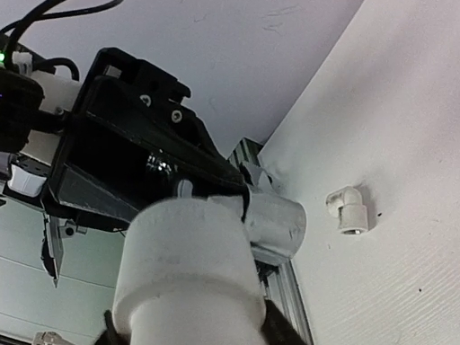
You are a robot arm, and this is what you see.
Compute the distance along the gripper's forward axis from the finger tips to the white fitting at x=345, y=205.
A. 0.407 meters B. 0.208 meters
B.
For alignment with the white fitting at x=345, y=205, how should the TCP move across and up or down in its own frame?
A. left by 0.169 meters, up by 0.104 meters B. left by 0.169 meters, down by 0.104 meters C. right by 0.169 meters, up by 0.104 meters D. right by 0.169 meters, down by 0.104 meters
D.
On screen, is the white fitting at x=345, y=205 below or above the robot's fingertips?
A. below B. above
B.
